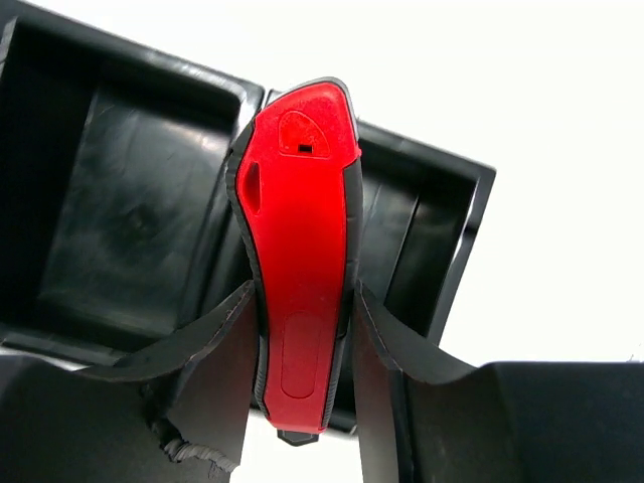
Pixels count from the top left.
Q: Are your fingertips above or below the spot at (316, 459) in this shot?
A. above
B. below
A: A
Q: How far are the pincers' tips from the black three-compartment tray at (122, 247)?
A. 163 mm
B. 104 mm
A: A
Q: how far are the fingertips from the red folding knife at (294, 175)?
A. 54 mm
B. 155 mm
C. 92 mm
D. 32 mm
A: A
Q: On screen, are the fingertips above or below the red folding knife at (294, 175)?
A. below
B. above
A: A
